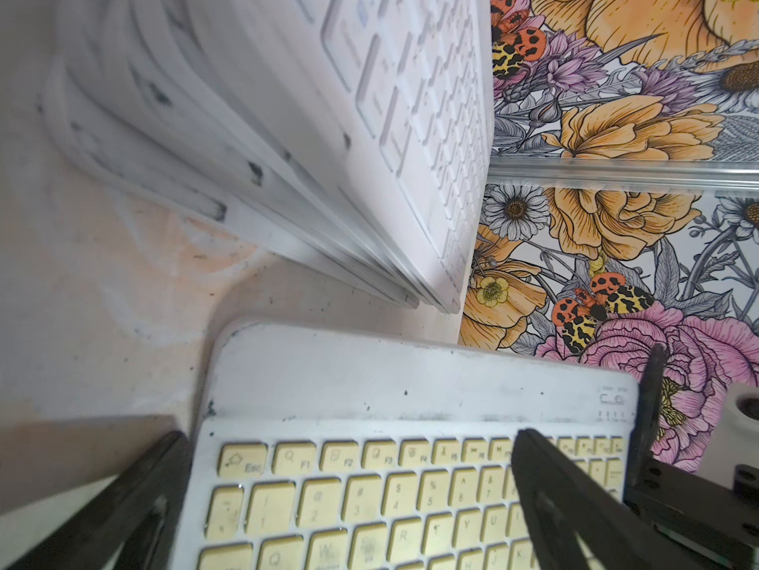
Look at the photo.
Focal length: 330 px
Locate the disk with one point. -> Not in the image.
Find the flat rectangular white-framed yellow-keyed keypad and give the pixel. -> x=354, y=489
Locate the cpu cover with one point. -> Not in frame.
